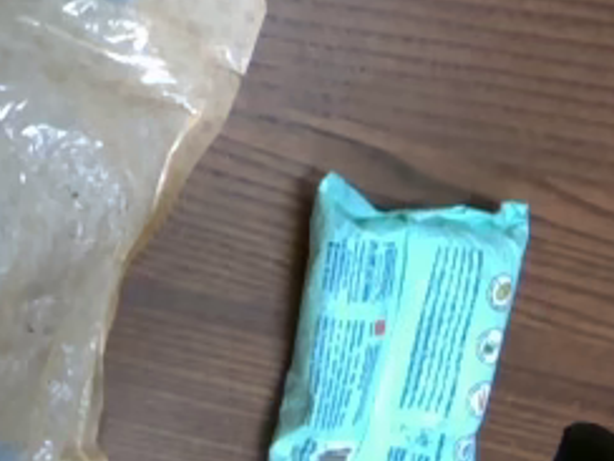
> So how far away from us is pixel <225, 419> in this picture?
The depth is 30.6 centimetres.
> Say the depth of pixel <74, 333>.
Approximately 24.9 centimetres.
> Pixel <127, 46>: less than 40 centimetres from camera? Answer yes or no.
Yes.
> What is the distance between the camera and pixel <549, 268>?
That's 33.8 centimetres.
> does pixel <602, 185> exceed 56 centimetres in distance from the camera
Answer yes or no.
No.
